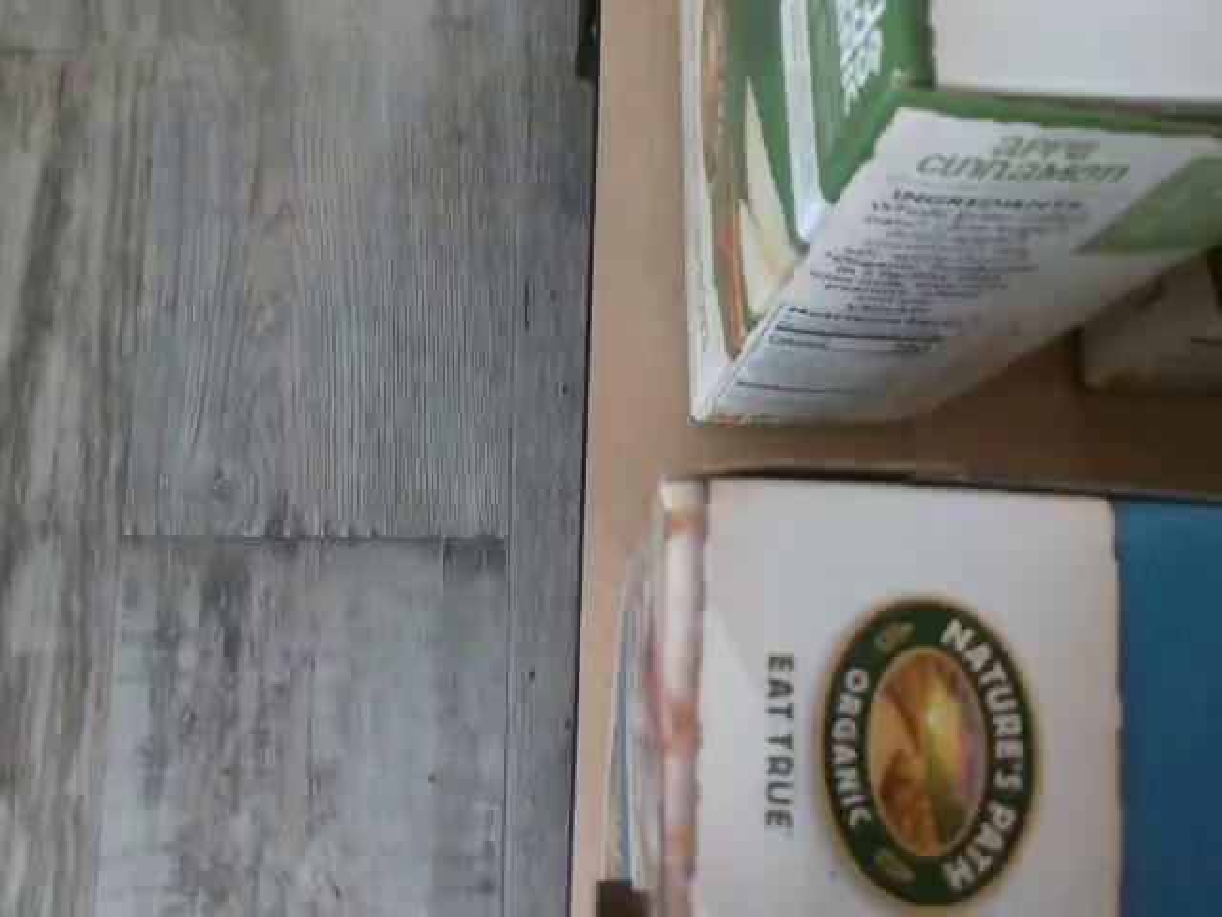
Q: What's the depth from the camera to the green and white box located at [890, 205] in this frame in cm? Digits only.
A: 15.4
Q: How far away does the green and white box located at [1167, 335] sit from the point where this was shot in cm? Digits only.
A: 27.8
